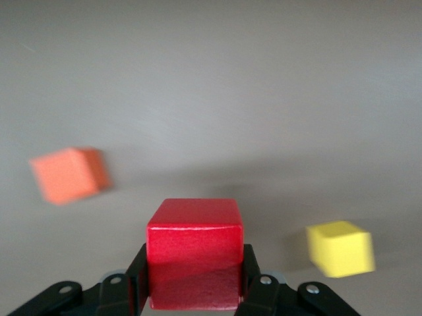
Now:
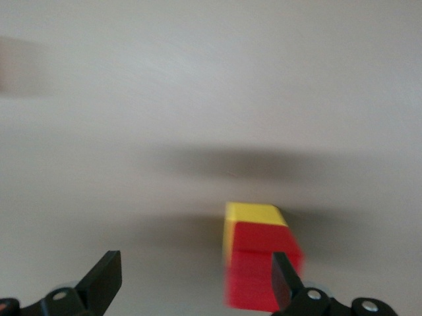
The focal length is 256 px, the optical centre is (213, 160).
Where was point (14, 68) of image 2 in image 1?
[116, 164]
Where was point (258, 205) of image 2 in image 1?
[327, 220]
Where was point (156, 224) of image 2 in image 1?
hidden
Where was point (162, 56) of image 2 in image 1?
[230, 128]
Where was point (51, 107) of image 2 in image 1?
[150, 187]
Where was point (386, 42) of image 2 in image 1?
[385, 80]
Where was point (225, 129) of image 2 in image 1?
[288, 169]
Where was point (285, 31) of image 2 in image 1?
[314, 89]
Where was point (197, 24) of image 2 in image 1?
[251, 99]
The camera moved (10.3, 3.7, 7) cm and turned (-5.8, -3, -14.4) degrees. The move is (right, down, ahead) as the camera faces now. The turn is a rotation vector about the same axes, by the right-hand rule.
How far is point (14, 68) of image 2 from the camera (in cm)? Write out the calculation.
Same point in image 1: (116, 164)
Lens distortion: small
Without the rotation = (116, 164) rotated by (5.8, 3, 14.4) degrees = (135, 116)
Shift in x = 135 - 14 = 121 px
Pixels from centre = 135 - 213 = -78 px
Depth = (focal length × move right - pixels from centre × move ahead) / shift = (256 × 10.3 - (-78) × 7) / 121 = (2636.8 - (-546)) / 121 = 3182.8 / 121 = 26.3 cm
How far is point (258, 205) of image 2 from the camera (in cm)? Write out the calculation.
Same point in image 1: (327, 220)
Lens distortion: small
Without the rotation = (327, 220) rotated by (5.8, 3, 14.4) degrees = (325, 222)
Shift in x = 325 - 258 = 67 px
Pixels from centre = 325 - 213 = 112 px
Depth = (focal length × move right - pixels from centre × move ahead) / shift = (256 × 10.3 - 112 × 7) / 67 = (2636.8 - 784) / 67 = 1852.8 / 67 = 27.7 cm
